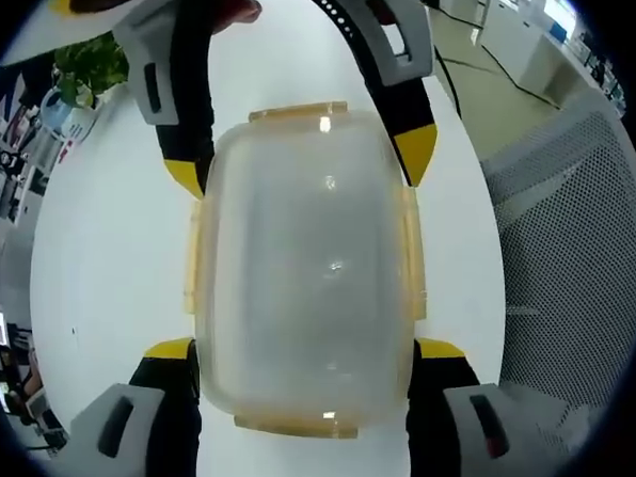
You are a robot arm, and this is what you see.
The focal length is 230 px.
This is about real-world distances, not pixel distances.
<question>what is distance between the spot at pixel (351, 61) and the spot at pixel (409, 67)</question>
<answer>About 24.1 cm.</answer>
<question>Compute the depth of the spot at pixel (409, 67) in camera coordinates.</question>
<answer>About 6.0 cm.</answer>
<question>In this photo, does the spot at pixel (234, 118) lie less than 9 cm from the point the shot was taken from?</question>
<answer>No.</answer>
